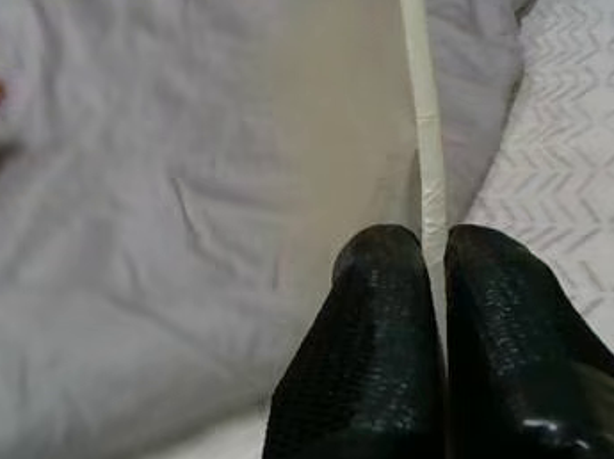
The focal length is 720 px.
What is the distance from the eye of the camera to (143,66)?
2.824ft

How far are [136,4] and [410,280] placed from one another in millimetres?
1016

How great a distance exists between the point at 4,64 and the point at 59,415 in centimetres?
67.2

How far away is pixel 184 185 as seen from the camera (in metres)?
0.632

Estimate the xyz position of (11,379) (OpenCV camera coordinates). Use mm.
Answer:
(-160, 82, 418)

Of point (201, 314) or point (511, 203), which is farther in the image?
point (511, 203)

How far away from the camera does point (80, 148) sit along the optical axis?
0.744 metres

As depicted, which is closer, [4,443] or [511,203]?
[4,443]

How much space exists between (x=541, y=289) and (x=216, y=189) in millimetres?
552

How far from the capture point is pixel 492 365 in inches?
2.64

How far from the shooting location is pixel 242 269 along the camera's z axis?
0.513 m

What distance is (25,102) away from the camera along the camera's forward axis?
858 millimetres

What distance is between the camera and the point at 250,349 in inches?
16.58

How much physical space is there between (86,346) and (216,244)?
146mm

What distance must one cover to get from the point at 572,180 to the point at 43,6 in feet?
2.751

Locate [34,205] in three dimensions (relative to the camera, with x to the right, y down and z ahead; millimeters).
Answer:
(-242, -22, 674)

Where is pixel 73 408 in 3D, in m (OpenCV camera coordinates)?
(-0.124, 0.096, 0.407)

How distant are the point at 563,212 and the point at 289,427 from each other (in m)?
0.469

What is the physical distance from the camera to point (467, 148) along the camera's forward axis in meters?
0.576

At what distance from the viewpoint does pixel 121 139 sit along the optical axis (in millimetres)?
735
